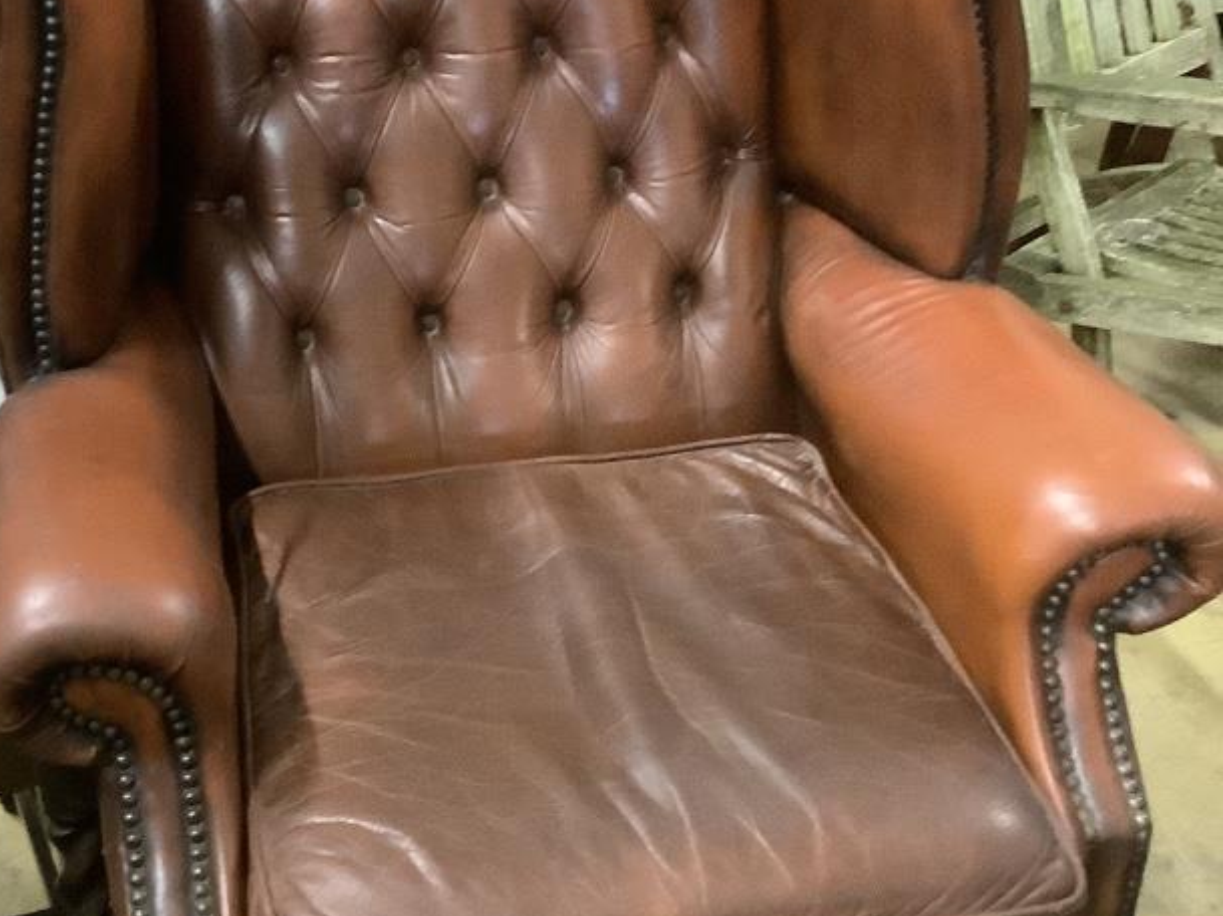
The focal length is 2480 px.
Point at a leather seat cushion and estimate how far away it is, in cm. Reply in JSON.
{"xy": [617, 776], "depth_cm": 153.0}
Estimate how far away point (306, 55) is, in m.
1.802
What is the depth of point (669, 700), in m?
1.587
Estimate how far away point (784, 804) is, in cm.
150.7
